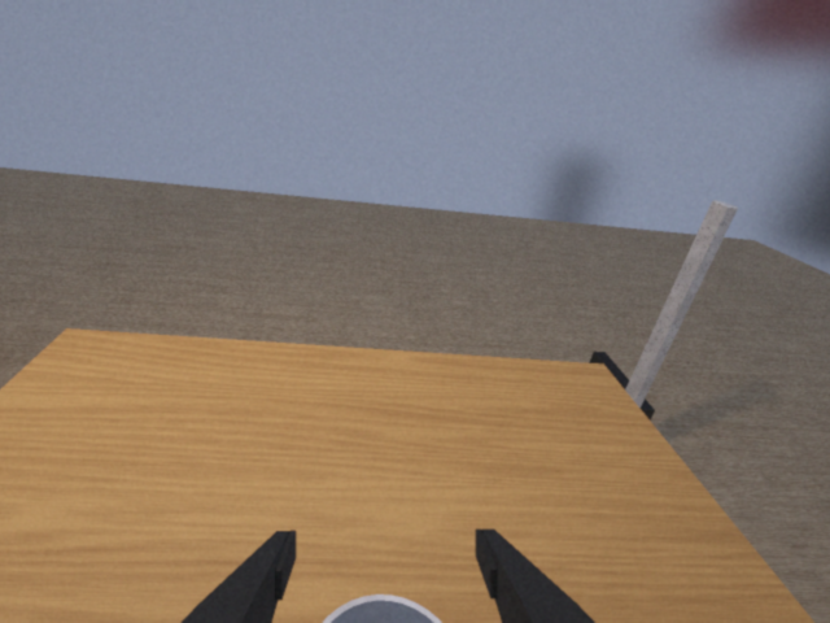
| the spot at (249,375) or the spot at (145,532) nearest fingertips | The spot at (145,532). |
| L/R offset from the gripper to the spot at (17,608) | 25.5 cm to the left. |
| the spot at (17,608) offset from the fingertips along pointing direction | 15.3 cm. |
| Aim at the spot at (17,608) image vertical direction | Down. |
